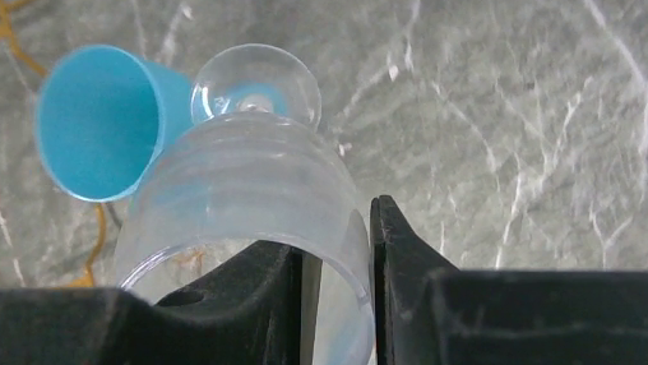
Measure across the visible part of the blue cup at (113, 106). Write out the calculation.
Real span: about 8.5 cm
Opposite edges: (52, 176), (153, 62)
Apparent span = sqrt((153 - 52)^2 + (176 - 62)^2) = 152 px
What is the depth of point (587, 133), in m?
0.372
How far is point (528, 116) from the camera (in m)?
0.382
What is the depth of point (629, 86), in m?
0.368
